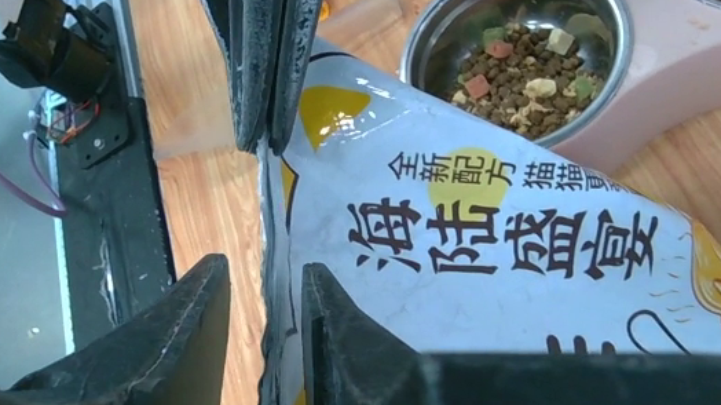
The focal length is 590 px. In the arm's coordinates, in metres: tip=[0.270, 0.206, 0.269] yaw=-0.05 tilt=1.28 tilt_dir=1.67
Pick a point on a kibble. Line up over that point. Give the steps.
Kibble: pixel (522, 58)
Where the gripper would land: (477, 362)
Gap right in the image ≈ 0.057 m
Gap up in the image ≈ 0.186 m
Image right, in the arm's axes = (cos(yaw), sin(yaw)) = (cos(-0.05), sin(-0.05)) = (0.999, -0.050)
Image up, in the arm's axes = (-sin(yaw), cos(yaw)) = (0.050, 0.999)
Move = gap right · image right + gap up · image up = 0.057 · (0.999, -0.050) + 0.186 · (0.050, 0.999) = (0.066, 0.183) m
Goal = tip + move = (0.270, 0.206) + (0.066, 0.183) = (0.336, 0.389) m
Distance to move = √(0.066² + 0.183²) = 0.195 m
Lined up to begin with (within 0.02 m)? 0.195 ≥ 0.02, so no
